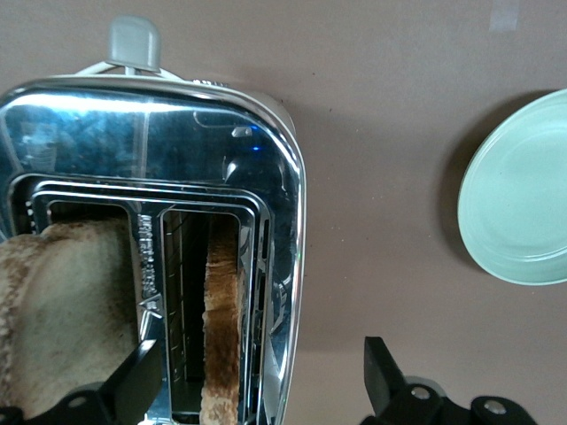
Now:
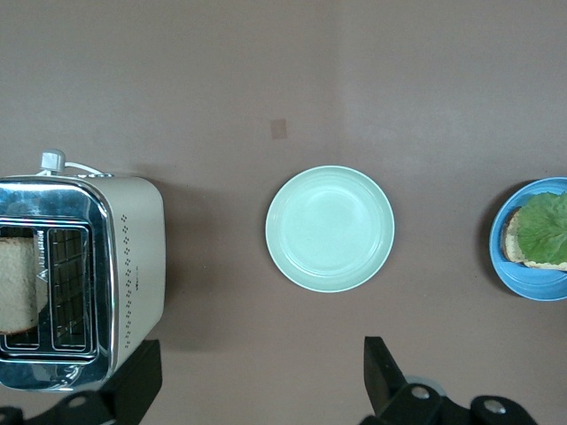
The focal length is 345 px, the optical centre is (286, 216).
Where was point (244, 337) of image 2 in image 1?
[384, 335]
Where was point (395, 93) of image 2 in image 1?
out of view
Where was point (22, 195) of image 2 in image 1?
[101, 126]
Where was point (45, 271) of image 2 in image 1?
[156, 297]
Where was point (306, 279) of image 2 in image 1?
[498, 263]
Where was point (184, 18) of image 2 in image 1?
out of view
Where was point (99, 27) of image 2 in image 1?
out of view
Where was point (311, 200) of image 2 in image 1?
[533, 144]
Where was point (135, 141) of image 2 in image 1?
[247, 21]
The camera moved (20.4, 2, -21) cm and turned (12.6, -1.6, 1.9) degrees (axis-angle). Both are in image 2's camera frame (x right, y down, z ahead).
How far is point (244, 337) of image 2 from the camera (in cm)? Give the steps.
In image 1: (384, 335)
Lens distortion: small
With the camera's turn undone = (384, 335) rotated by (-12.6, 1.6, -1.9) degrees = (412, 426)
Shift in x = 412 - 244 = 168 px
Pixels from centre = 412 - 286 = 126 px
Depth = (focal length · move right - pixels from centre · move ahead) / shift = (345 · 20.4 - 126 · (-21)) / 168 = (7038 - (-2646)) / 168 = 9684 / 168 = 57.6 cm
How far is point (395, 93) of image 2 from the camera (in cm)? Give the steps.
In image 1: out of view, so can't triangulate
Estimated depth ≈ 52.5 cm
